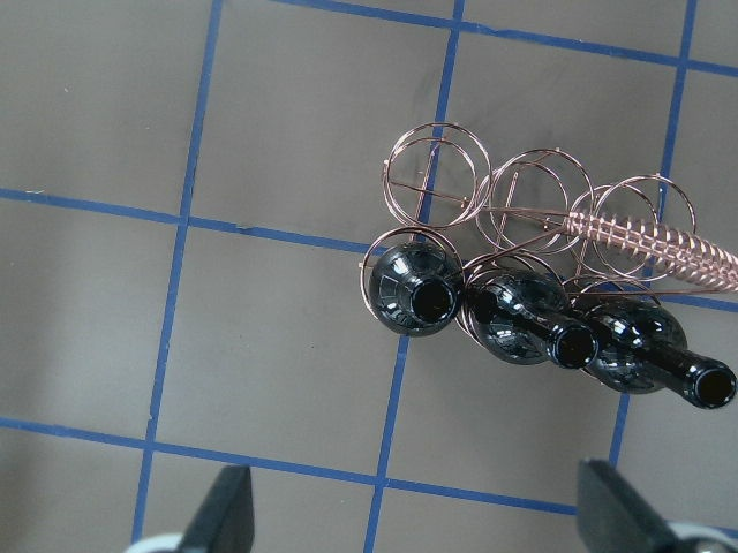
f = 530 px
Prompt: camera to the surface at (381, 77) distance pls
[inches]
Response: ~21 inches.

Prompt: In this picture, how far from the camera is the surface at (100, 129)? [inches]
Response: ~21 inches.

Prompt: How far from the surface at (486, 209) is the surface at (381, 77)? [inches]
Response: ~7 inches.

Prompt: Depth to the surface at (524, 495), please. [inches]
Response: ~22 inches.

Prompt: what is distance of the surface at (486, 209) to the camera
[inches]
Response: ~21 inches.

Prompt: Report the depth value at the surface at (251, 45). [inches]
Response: ~21 inches.

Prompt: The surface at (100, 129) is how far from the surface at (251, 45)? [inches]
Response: ~7 inches.

